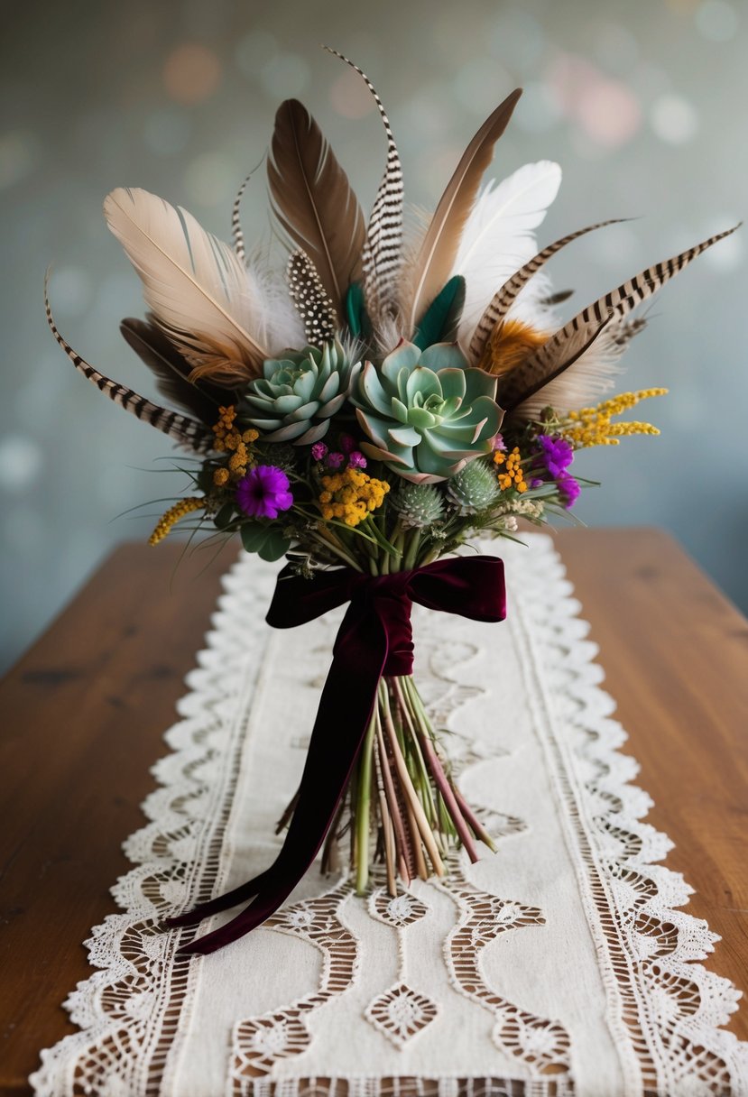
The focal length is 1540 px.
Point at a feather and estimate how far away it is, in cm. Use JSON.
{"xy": [382, 226], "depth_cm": 85.7}
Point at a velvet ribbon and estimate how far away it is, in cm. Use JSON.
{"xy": [347, 701], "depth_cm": 88.2}
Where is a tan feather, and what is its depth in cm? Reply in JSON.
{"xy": [456, 211], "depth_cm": 86.1}
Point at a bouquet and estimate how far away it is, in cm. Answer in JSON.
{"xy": [370, 443], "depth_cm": 83.6}
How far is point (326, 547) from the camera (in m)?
0.889
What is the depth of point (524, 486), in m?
0.857
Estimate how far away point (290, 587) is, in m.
0.912
